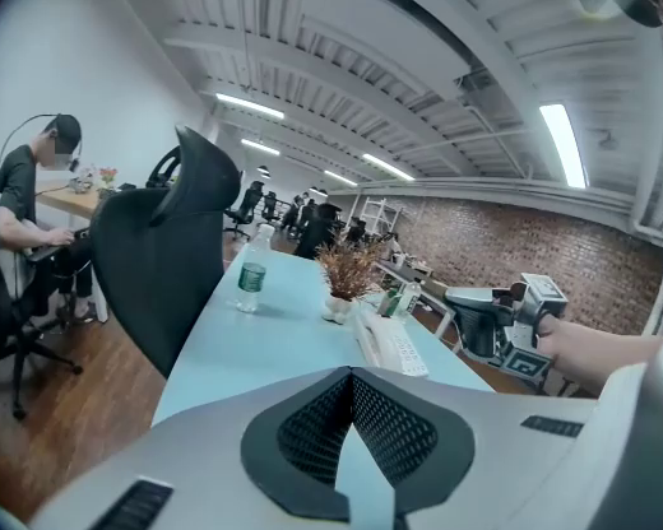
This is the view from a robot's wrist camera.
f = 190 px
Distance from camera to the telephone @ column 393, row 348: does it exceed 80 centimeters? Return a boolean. False
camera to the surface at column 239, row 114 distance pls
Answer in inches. It's roughly 145.2 inches from the lens.
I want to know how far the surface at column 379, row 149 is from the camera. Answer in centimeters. It's 400.5 centimeters away.
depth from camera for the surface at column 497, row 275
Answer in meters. I'd estimate 2.628 meters.
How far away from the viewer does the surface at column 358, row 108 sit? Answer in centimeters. It's roughly 286.9 centimeters from the lens.
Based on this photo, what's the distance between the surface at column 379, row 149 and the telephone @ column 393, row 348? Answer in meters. Approximately 4.679 meters.
